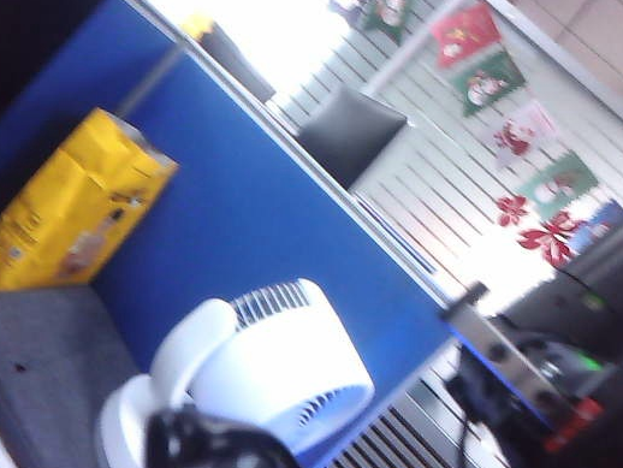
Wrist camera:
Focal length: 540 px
What's the z-distance of the spot at pixel (87, 76) from the camera? It's 28.8 in away.
How far is it from the spot at pixel (604, 193) over to the spot at pixel (384, 248)? roughly 55.7 in
Estimate the camera's range to the spot at pixel (567, 408). The depth is 6.4 in.
Tell me how far into the scene the spot at pixel (461, 167) sits, measured from the camera. The camera is 77.5 in from the spot at pixel (461, 167).
